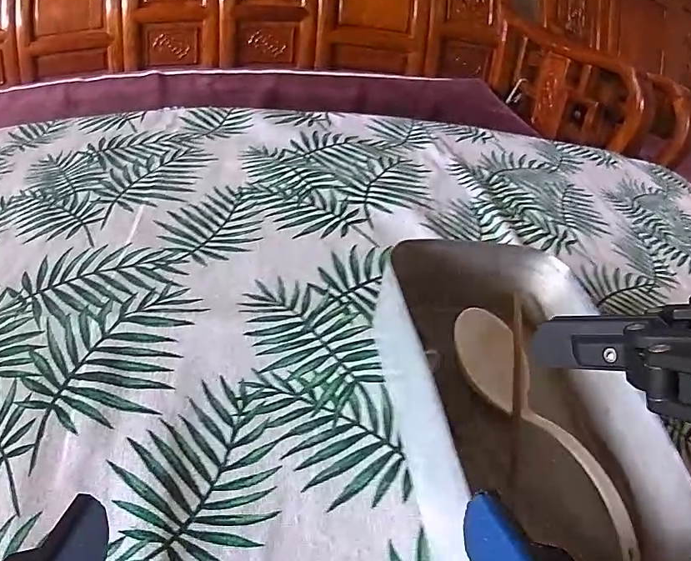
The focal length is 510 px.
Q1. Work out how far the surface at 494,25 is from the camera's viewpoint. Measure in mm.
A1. 1160 millimetres

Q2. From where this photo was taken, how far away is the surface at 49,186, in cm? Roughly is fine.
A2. 40 centimetres

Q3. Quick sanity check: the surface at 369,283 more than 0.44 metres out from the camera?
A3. No

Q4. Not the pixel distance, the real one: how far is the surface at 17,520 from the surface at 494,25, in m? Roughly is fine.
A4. 1.36 metres

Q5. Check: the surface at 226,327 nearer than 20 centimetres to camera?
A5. No

